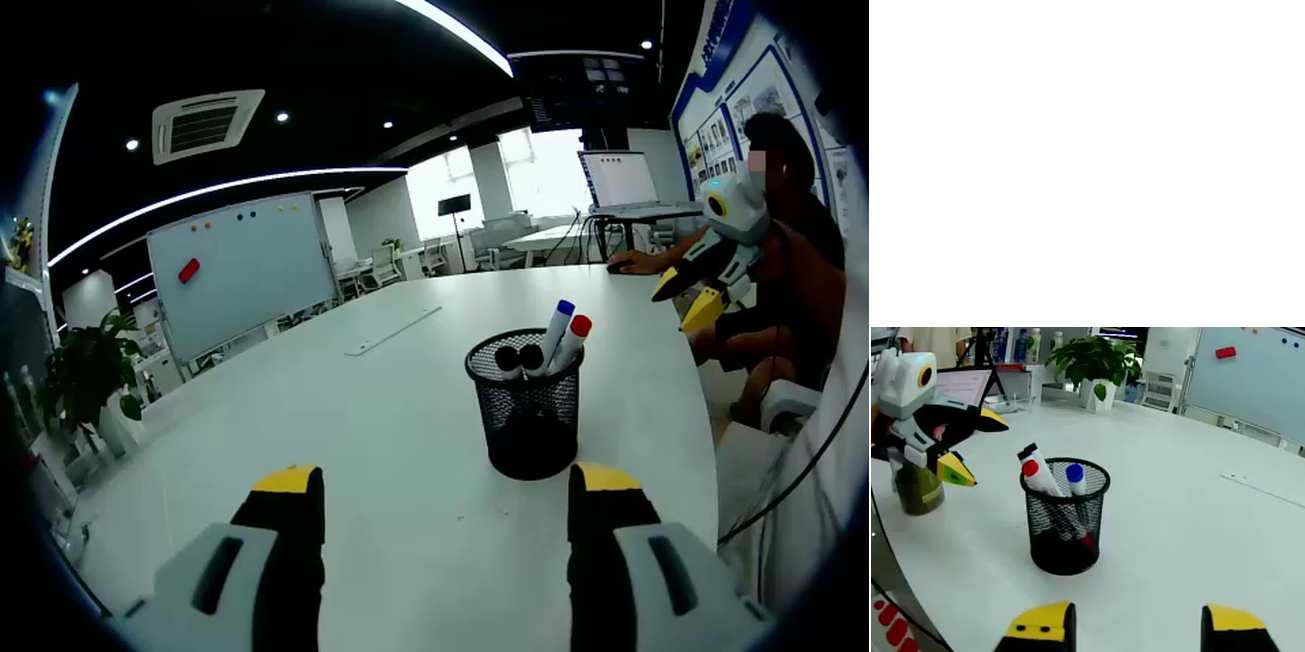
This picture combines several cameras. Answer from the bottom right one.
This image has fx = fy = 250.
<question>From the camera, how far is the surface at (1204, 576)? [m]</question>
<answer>0.220 m</answer>
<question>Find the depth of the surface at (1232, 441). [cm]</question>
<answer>60.7 cm</answer>
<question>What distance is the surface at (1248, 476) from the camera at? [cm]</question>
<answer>42.0 cm</answer>
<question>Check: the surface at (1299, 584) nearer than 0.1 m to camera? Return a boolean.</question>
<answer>false</answer>
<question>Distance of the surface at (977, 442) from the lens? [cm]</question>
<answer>47.9 cm</answer>
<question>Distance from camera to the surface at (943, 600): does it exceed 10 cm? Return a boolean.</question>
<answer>true</answer>
